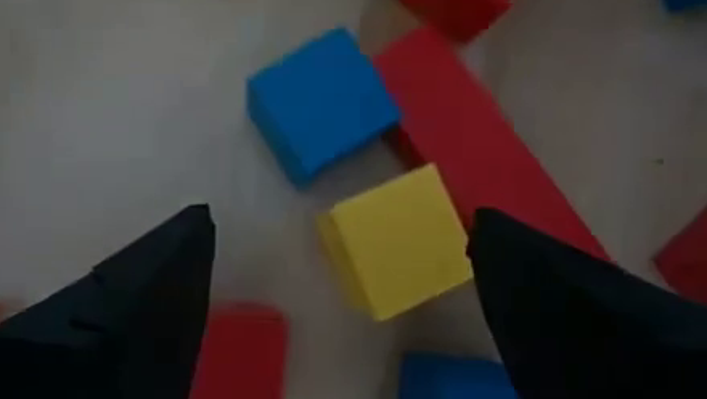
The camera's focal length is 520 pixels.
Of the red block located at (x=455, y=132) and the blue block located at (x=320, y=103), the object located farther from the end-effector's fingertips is the red block.
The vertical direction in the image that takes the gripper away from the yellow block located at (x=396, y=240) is up.
